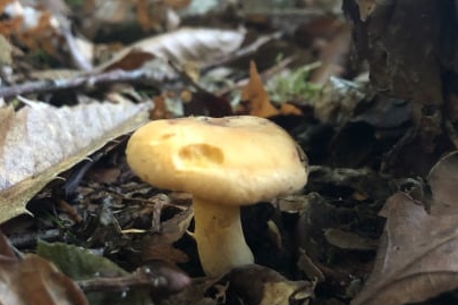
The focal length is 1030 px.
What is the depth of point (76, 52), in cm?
53.4
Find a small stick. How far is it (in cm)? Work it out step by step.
Position in the image: (141, 279)
Opposite edges: (78, 285), (187, 276)
Span in the image = √((187 − 78)² + (285 − 276)²) = 109 px
Real span ≈ 2.9 cm
Depth = focal length × real span ÷ span in the image = 1030 × 2.9 ÷ 109 = 27.4 cm
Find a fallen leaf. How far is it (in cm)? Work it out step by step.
Position in the image: (184, 47)
Opposite edges: (98, 67), (243, 40)
Span in the image = √((243 − 98)² + (67 − 40)²) = 147 px
Real span ≈ 8.1 cm
Depth = focal length × real span ÷ span in the image = 1030 × 8.1 ÷ 147 = 56.8 cm
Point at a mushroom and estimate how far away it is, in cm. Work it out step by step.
Position in the image: (219, 175)
Opposite edges: (133, 134), (296, 191)
Span in the image = √((296 − 133)² + (191 − 134)²) = 173 px
Real span ≈ 4.5 cm
Depth = focal length × real span ÷ span in the image = 1030 × 4.5 ÷ 173 = 26.8 cm
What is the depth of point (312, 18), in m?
0.66
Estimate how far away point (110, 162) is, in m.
0.38
